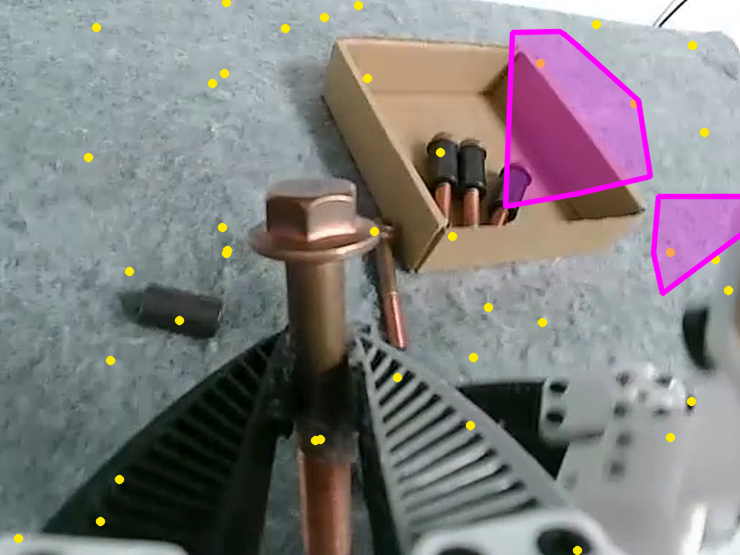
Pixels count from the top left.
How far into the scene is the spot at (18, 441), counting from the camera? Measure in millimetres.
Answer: 238mm
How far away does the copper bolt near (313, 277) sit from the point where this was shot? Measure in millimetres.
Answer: 108mm
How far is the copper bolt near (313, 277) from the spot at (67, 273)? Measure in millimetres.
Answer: 219mm
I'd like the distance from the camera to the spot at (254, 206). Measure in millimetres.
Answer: 346mm
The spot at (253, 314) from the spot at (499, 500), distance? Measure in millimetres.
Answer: 235mm
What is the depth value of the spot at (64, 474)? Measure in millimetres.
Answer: 237mm
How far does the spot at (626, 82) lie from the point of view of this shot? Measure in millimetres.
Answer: 584mm
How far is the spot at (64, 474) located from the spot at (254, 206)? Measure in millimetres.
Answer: 163mm
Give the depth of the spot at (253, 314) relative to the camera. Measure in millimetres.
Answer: 305mm
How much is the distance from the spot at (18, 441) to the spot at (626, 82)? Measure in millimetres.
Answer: 549mm
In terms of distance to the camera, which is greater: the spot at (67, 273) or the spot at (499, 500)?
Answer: the spot at (67, 273)
